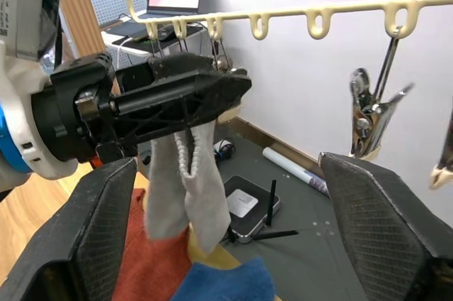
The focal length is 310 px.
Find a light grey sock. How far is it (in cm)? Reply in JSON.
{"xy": [207, 210], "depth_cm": 24.5}
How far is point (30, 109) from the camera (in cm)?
15.4
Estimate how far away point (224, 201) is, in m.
0.255
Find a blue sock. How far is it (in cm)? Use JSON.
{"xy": [238, 293], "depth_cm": 27.4}
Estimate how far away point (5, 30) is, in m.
0.134
